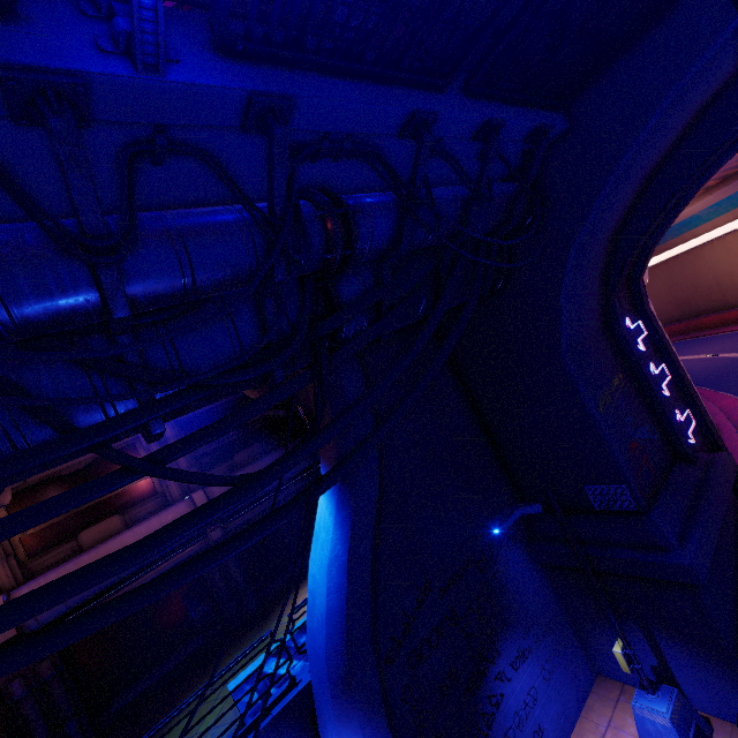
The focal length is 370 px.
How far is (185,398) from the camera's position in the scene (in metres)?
3.70

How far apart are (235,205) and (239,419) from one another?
2.30 m

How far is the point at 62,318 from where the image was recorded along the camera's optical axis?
118 inches

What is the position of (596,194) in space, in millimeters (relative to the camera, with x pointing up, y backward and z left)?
(3127, -6605, -4077)

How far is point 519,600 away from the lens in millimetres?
9219

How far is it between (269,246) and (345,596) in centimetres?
625

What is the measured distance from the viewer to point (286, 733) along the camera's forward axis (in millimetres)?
7254

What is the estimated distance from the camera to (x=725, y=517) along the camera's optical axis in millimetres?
8852

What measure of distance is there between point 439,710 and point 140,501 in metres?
10.7

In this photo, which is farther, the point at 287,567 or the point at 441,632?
the point at 287,567

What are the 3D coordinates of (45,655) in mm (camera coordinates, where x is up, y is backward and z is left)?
(-2113, -2721, 2385)

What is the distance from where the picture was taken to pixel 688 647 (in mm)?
7770

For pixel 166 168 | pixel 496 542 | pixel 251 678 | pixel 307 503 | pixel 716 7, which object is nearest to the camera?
pixel 166 168

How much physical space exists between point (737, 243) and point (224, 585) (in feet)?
141

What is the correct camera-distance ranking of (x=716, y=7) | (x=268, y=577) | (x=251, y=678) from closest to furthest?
(x=716, y=7)
(x=251, y=678)
(x=268, y=577)

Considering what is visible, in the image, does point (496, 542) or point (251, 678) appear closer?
point (251, 678)

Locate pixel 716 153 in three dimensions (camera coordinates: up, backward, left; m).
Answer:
(4.15, -7.12, -6.71)

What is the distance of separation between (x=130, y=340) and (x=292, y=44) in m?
3.05

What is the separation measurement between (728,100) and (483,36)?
624 cm

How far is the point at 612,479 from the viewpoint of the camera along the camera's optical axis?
817 centimetres

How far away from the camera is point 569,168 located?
6.78 m

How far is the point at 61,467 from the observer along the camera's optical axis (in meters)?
11.6
